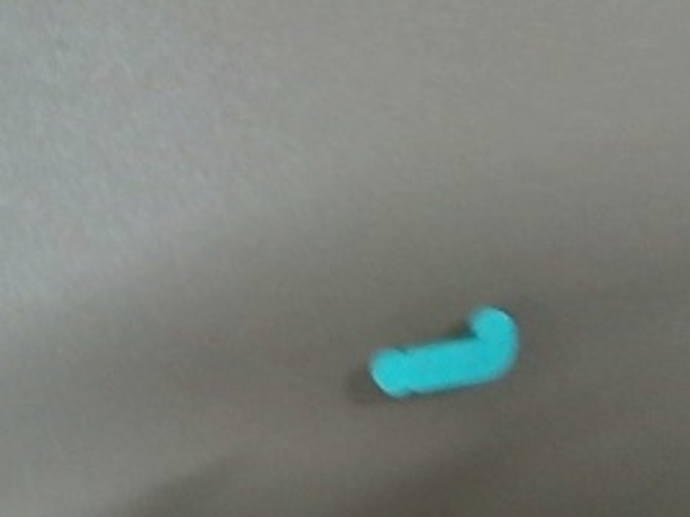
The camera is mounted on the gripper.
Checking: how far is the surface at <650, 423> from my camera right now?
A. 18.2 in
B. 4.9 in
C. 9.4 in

C. 9.4 in

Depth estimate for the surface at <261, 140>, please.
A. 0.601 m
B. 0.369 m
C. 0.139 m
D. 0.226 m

D. 0.226 m

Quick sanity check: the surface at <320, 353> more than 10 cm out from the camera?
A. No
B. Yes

B. Yes

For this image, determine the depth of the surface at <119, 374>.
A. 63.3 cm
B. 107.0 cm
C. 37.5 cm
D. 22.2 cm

D. 22.2 cm

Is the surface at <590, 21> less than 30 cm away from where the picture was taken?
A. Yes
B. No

A. Yes

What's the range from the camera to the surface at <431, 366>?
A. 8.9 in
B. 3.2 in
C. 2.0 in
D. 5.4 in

A. 8.9 in

